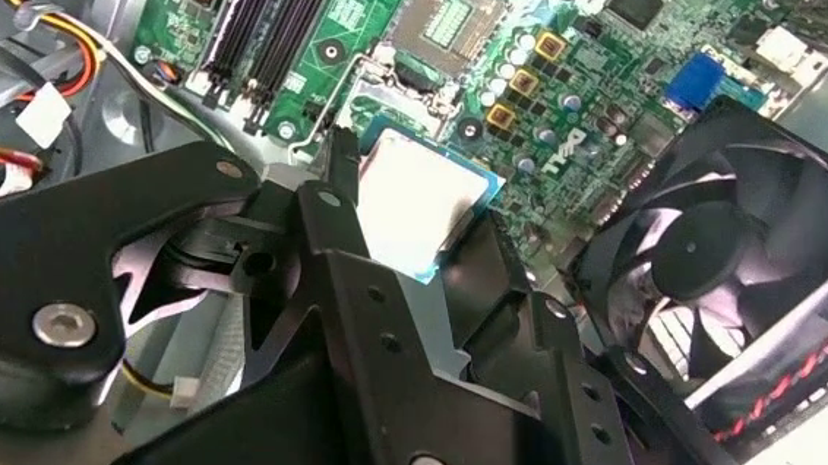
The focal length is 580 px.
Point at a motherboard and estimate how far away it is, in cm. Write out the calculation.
Position in the image: (546, 32)
Endpoints: (186, 87), (805, 87)
Apparent span = 805 - 186 = 619 px
Real span ~ 25.3 cm
Depth = focal length * real span / apparent span = 580 * 25.3 / 619 = 23.7 cm
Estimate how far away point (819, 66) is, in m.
0.224
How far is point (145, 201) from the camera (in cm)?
8.9
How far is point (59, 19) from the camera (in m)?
0.233
